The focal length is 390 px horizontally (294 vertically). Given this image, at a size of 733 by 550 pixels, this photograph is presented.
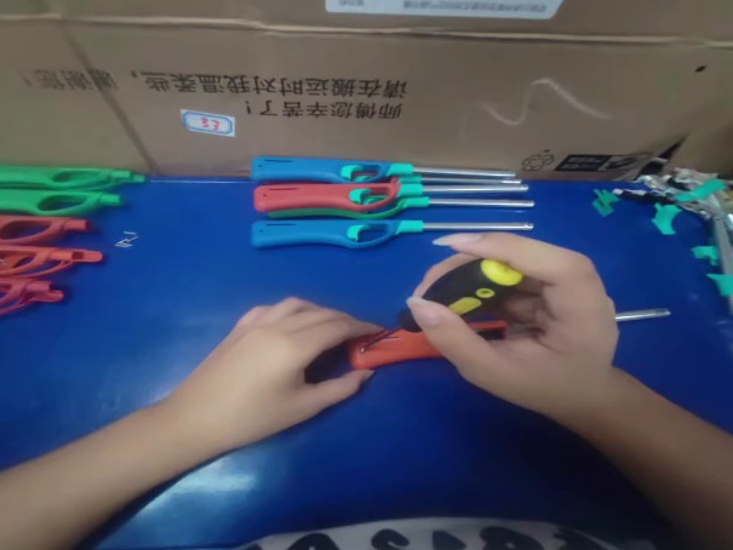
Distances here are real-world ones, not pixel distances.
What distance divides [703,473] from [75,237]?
48.3 centimetres

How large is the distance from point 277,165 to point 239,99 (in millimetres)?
77

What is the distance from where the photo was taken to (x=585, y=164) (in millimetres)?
416

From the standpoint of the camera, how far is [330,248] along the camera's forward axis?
350 mm

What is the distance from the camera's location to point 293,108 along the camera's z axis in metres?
0.315

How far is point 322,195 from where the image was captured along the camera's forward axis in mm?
348

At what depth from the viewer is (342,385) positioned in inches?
10.06

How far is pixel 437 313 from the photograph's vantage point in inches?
6.57

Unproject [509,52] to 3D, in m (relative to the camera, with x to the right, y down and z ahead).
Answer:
(0.099, -0.205, 0.279)

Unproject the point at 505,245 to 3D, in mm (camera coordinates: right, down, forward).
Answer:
(50, -14, 146)

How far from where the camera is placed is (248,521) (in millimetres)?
227

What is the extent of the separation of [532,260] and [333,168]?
27.5 cm

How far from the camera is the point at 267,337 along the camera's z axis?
229 mm

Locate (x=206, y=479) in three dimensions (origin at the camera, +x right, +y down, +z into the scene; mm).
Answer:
(-101, 170, 239)

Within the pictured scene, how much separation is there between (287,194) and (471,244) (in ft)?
0.775

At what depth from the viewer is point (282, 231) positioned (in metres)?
0.339
